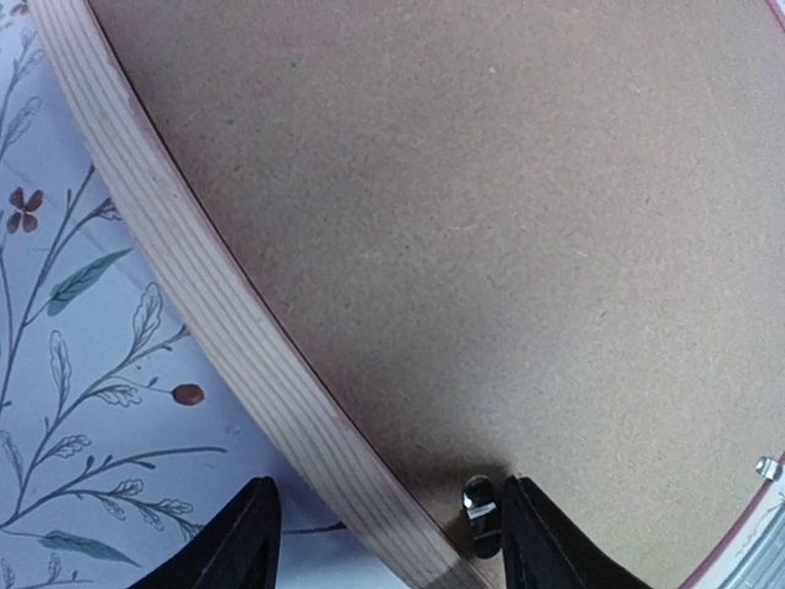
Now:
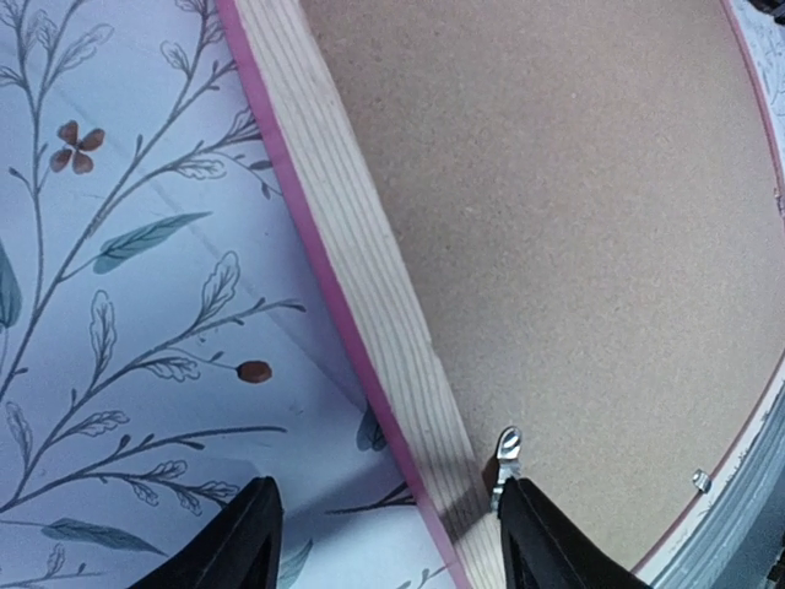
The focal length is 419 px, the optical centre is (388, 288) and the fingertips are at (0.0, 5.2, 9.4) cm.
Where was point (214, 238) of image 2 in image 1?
[136, 272]
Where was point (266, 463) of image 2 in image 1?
[213, 482]
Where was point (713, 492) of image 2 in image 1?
[782, 481]
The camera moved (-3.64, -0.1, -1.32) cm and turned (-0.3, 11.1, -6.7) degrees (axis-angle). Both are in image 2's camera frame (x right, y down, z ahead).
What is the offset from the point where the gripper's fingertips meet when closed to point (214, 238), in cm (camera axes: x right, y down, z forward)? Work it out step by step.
In image 1: (136, 272)
Lens distortion: too large to triangulate
Depth by eye ≈ 8.9 cm
Right of the camera ≈ -4.0 cm
Down from the camera ≈ -1.1 cm
From the fingertips = (right, down, depth) - fingertips = (-4.0, -1.1, 8.9) - (0.0, 5.2, 9.4) = (-4.0, -6.3, -0.5) cm
Is that point where the fingertips would close? no
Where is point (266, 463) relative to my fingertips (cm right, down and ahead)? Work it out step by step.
In image 1: (213, 482)
Lens distortion: too large to triangulate
Depth by eye ≈ 9.5 cm
Right of the camera ≈ -3.0 cm
Down from the camera ≈ 4.3 cm
From the fingertips = (right, down, depth) - fingertips = (-3.0, 4.3, 9.5) - (0.0, 5.2, 9.4) = (-3.0, -0.9, 0.1) cm
Is that point where the fingertips would close? maybe
